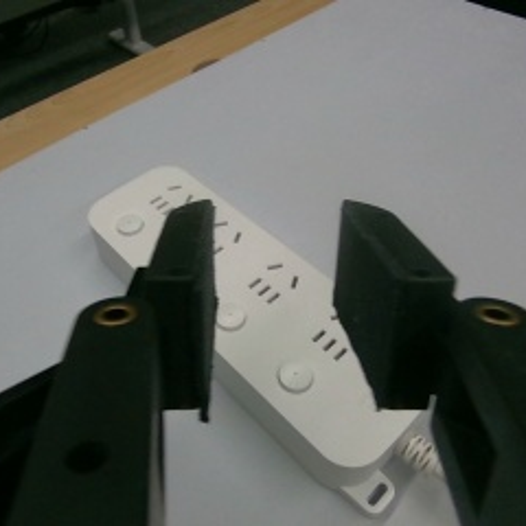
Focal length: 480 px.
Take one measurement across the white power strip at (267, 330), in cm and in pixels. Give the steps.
Real span ≈ 7.1 cm
Endpoints: (219, 377), (323, 277)
Apparent span = √((323 - 219)² + (377 - 277)²) = 144 px
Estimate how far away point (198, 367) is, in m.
0.085
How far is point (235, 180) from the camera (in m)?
0.337
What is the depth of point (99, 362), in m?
0.066
